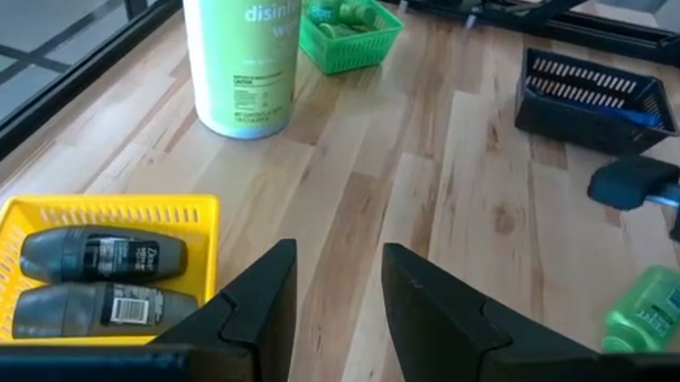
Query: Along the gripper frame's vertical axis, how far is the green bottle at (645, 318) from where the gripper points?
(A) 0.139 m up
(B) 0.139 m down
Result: (B)
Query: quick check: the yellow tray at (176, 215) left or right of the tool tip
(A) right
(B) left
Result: (B)
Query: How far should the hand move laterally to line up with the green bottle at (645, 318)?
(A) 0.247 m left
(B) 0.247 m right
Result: (B)
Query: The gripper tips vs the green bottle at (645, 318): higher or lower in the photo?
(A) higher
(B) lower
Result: (A)
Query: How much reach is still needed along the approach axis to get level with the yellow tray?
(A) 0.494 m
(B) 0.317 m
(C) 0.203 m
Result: (C)
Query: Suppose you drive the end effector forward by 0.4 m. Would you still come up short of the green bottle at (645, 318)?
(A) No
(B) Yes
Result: (A)
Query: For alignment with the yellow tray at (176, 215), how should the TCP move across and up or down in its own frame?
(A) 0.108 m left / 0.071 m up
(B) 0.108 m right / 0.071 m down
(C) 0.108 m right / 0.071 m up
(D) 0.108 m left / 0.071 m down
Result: (D)
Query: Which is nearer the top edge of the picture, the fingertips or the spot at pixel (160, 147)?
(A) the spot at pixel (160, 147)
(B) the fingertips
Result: (A)
